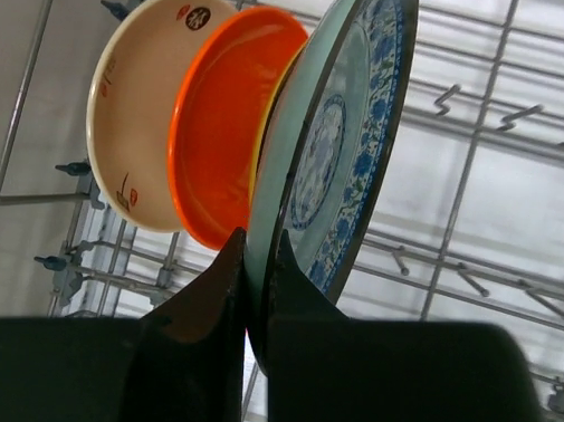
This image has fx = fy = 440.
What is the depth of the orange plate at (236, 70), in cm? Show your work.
True size ≈ 12.9 cm
Edges: (189, 232), (261, 7)
Size in the image = √((261 − 189)² + (232 − 7)²) = 236 px
Depth = focal length × true size / size in the image = 440 × 12.9 / 236 = 24.1 cm
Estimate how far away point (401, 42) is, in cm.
19.5
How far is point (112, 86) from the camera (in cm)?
23.2
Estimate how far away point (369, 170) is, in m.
0.224
